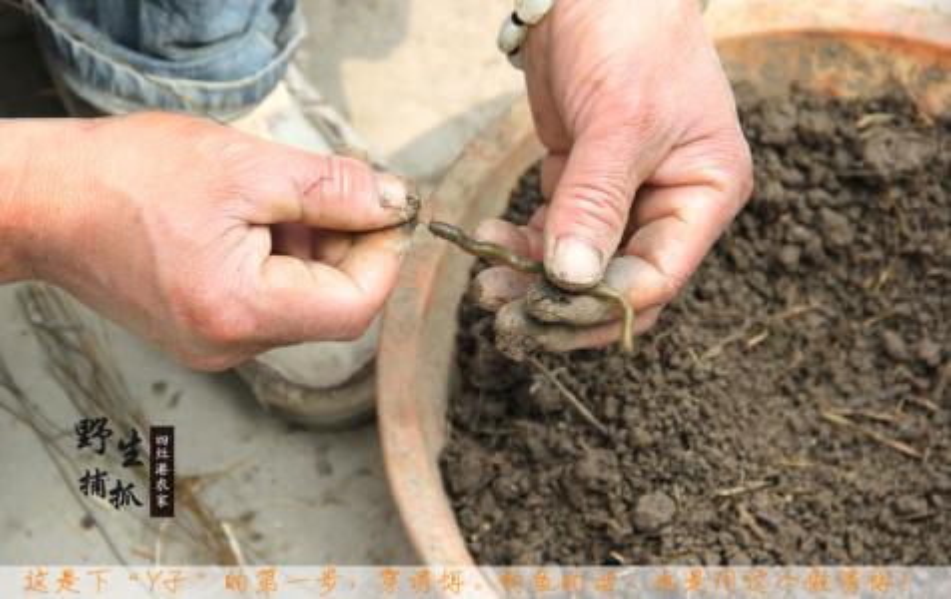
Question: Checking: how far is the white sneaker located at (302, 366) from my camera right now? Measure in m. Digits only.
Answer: 0.942

